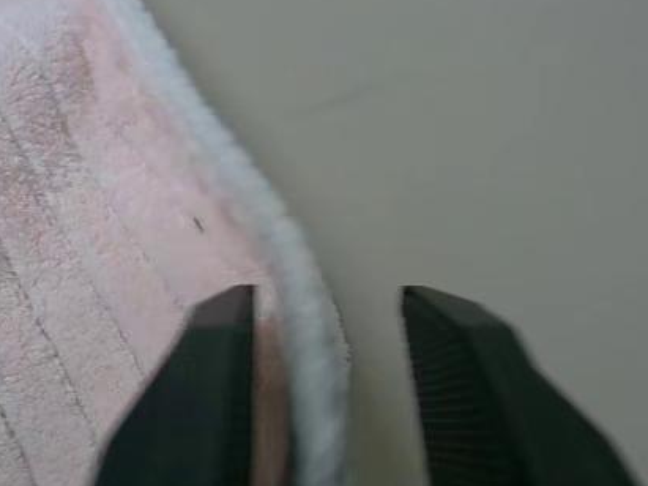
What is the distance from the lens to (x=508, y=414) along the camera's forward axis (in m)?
0.07

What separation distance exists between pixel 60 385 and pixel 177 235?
0.03m

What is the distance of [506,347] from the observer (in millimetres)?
76

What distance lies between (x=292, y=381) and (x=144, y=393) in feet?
0.07

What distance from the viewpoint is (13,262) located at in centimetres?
11.0

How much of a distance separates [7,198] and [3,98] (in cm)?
2.3

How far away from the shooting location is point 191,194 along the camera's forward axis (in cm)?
11.7

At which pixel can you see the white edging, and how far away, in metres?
(297, 322), 0.085 metres

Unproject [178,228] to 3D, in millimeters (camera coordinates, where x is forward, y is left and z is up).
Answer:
(114, 27, 3)

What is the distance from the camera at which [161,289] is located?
0.11 meters

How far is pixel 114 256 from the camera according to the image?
11.1 cm

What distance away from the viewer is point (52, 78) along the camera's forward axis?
4.94 inches

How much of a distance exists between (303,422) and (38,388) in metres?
0.05

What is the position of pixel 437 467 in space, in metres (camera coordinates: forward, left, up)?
(0.081, -0.015, -0.029)

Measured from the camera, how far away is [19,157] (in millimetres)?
118

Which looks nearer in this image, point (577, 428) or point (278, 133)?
point (577, 428)
